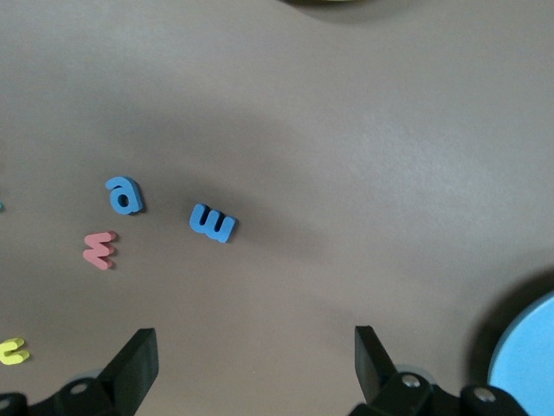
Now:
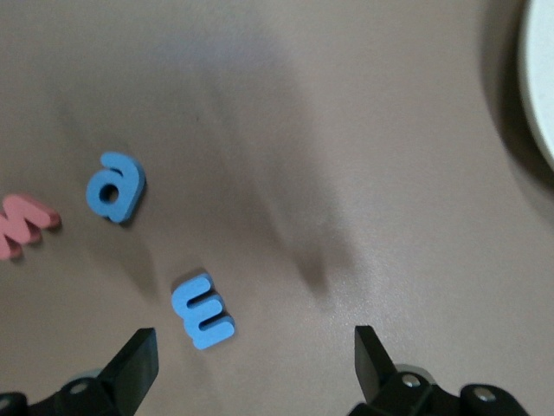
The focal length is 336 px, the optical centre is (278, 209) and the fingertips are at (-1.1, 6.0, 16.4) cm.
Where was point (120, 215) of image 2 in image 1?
[136, 207]
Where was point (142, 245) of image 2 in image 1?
[159, 215]
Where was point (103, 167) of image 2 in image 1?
[110, 189]
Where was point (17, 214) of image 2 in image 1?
[95, 242]
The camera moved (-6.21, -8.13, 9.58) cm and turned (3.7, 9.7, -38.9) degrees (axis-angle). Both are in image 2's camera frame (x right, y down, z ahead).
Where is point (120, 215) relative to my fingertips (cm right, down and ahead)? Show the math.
In image 1: (136, 207)
Lens distortion: small
With the camera's turn undone = (136, 207) rotated by (-3.7, -9.7, 38.9) degrees = (98, 113)
Shift in y = 113 − 215 = -102 px
Pixels from centre = 113 − 209 = -96 px
Depth = (focal length × move down − pixels from centre × move ahead) ÷ shift = (336 × (-8.13) − (-96) × 9.58) ÷ (-102) = (-2731.68 − (-919.68)) ÷ (-102) = -1812 ÷ (-102) = 17.8 cm
Right of the camera = (x − centre x) × depth ÷ focal length = (120 − 278) × 17.8 ÷ 336 = -8.4 cm
Down from the camera = (y − centre y) × depth ÷ focal length = (215 − 209) × 17.8 ÷ 336 = 0.3 cm
From the fingertips = (right, down, depth) − fingertips = (-8.4, 0.3, 17.8) − (-1.1, 6.0, 16.4) = (-7.3, -5.7, 1.4) cm
Between the fingers? no
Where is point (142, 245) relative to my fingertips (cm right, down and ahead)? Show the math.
In image 1: (159, 215)
Lens distortion: small
With the camera's turn undone = (159, 215) rotated by (-3.7, -9.7, 38.9) degrees = (113, 135)
Shift in y = 135 − 245 = -110 px
Pixels from centre = 135 − 209 = -74 px
Depth = (focal length × move down − pixels from centre × move ahead) ÷ shift = (336 × (-8.13) − (-74) × 9.58) ÷ (-110) = (-2731.68 − (-708.92)) ÷ (-110) = -2022.76 ÷ (-110) = 18.4 cm
Right of the camera = (x − centre x) × depth ÷ focal length = (142 − 278) × 18.4 ÷ 336 = -7.4 cm
Down from the camera = (y − centre y) × depth ÷ focal length = (245 − 209) × 18.4 ÷ 336 = 2.0 cm
From the fingertips = (right, down, depth) − fingertips = (-7.4, 2.0, 18.4) − (-1.1, 6.0, 16.4) = (-6.3, -4.0, 2.0) cm
Between the fingers? no
